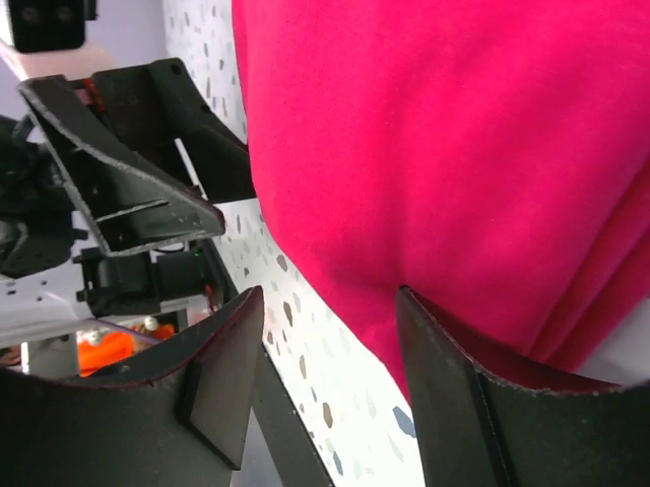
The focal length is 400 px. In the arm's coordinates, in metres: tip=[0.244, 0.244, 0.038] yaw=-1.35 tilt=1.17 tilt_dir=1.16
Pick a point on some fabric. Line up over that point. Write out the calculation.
Fabric: pixel (450, 149)
Spot straight below the gripper: (360, 291)
Error right in the picture ≈ 0.042 m
Error up in the picture ≈ 0.055 m
Picture right, in the arm's axes = (cos(yaw), sin(yaw)) = (cos(-1.35), sin(-1.35)) = (0.219, -0.976)
Picture up, in the arm's axes = (-sin(yaw), cos(yaw)) = (0.976, 0.219)
Move = error right × picture right + error up × picture up = 0.042 × (0.219, -0.976) + 0.055 × (0.976, 0.219) = (0.063, -0.029) m
Target = tip + move = (0.244, 0.244) + (0.063, -0.029) = (0.307, 0.215) m
Length of the move = √(0.063² + (-0.029)²) = 0.069 m
Lined up before moving (within 0.02 m)? 0.069 ≥ 0.02, so no
